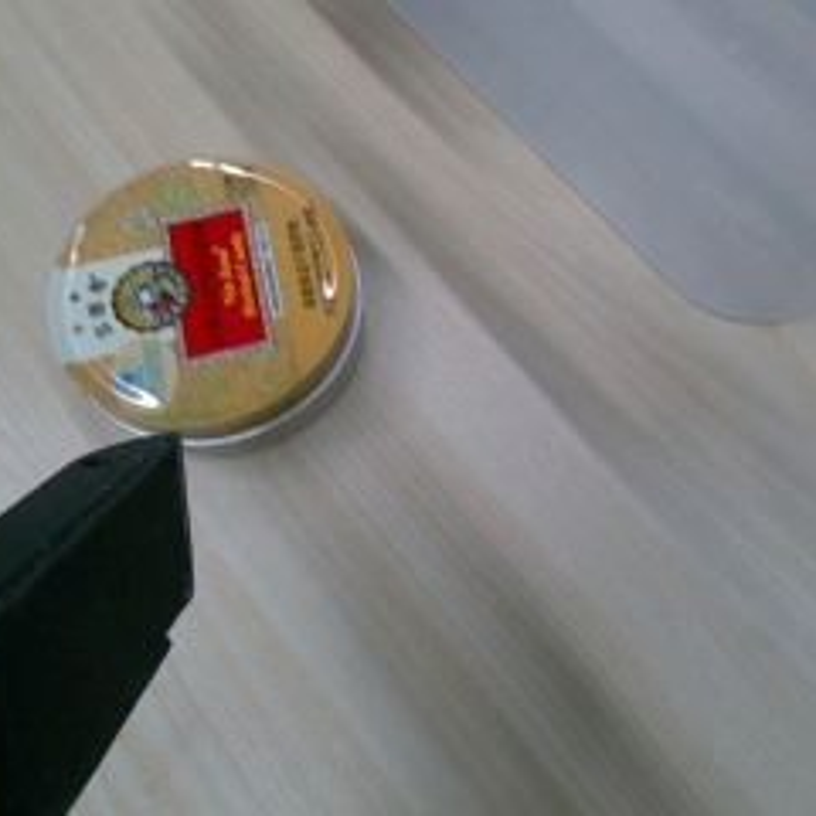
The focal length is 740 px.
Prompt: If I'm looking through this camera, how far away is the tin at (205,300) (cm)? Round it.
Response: Depth: 17 centimeters.

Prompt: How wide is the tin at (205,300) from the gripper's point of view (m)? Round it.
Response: Looks like 0.07 meters.

